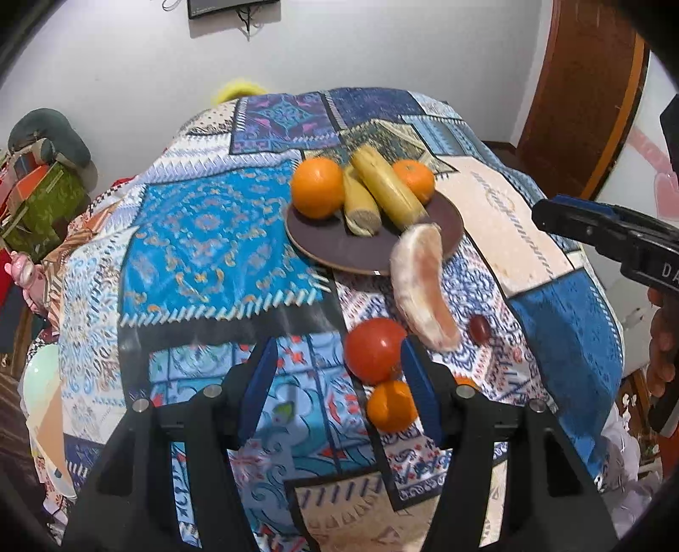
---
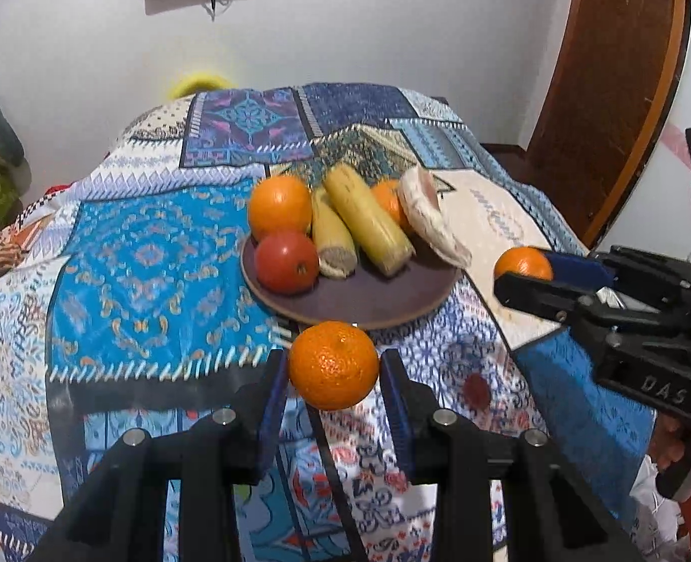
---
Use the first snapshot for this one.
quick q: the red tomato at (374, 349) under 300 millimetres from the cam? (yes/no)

Yes

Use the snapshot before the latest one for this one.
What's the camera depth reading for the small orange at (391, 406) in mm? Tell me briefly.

150 millimetres from the camera.

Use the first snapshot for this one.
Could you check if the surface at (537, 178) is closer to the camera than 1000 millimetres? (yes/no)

No

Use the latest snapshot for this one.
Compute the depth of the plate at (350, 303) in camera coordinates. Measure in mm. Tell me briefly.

I'd say 243 millimetres.

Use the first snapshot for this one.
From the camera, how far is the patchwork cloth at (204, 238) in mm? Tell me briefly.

Close to 255 millimetres.

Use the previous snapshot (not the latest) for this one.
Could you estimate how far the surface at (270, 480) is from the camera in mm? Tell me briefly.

Roughly 131 millimetres.

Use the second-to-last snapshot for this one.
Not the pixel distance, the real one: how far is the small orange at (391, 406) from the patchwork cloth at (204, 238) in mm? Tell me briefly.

Close to 242 millimetres.

